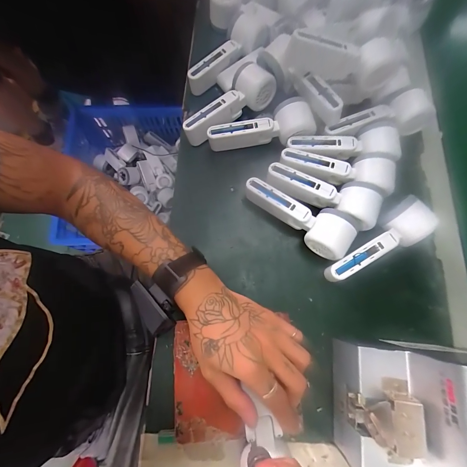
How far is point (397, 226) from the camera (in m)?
0.320
